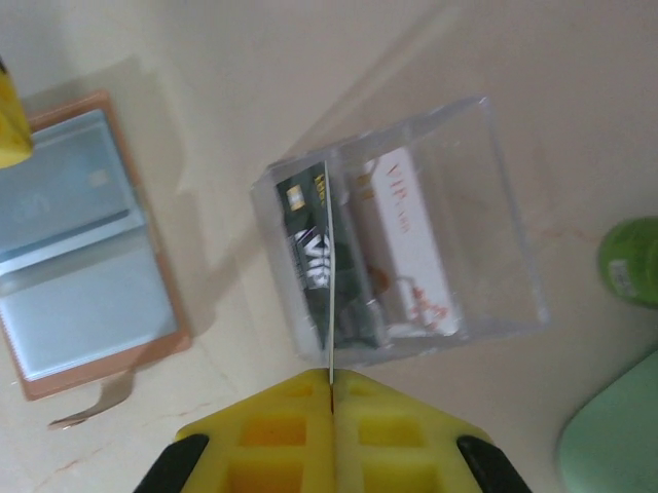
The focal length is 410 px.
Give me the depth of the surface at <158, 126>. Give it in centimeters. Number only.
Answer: 23.4
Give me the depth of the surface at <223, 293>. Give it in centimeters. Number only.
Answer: 23.4
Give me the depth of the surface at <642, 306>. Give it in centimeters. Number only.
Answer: 22.6
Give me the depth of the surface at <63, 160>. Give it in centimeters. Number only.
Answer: 22.6
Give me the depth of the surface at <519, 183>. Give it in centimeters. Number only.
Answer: 22.8
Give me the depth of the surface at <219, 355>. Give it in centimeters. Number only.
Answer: 23.5
